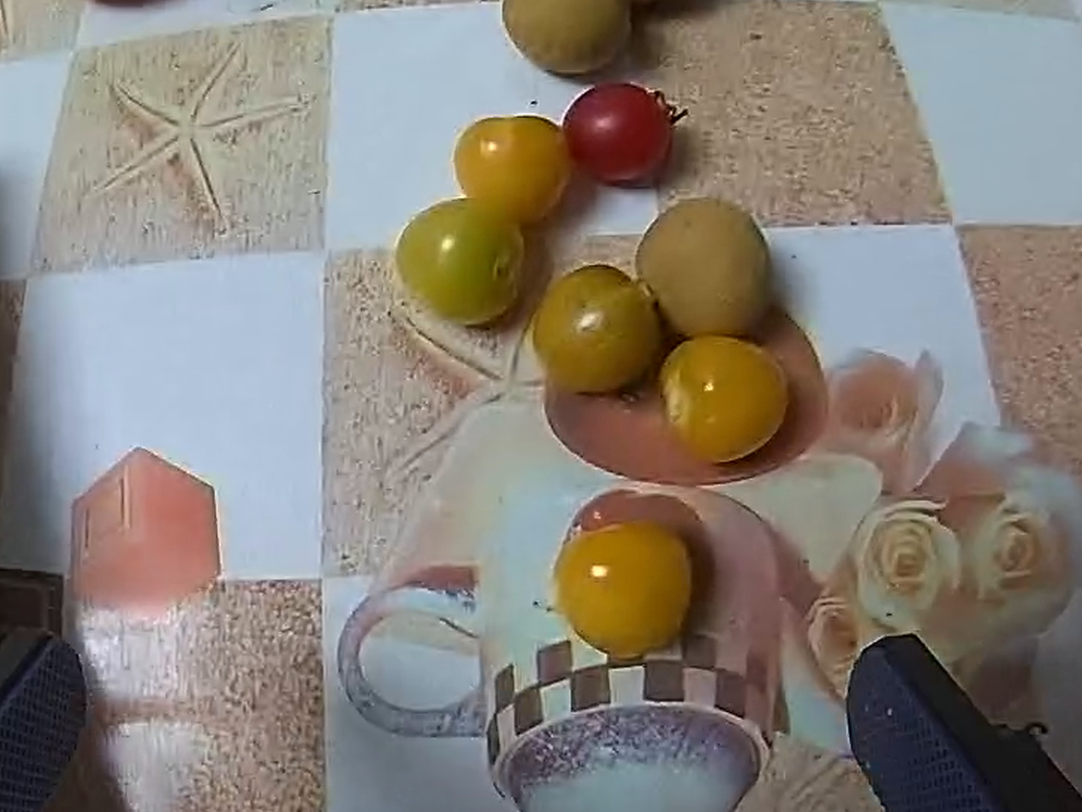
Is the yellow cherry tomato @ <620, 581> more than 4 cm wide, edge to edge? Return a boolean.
False
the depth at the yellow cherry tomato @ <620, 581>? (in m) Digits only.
0.141
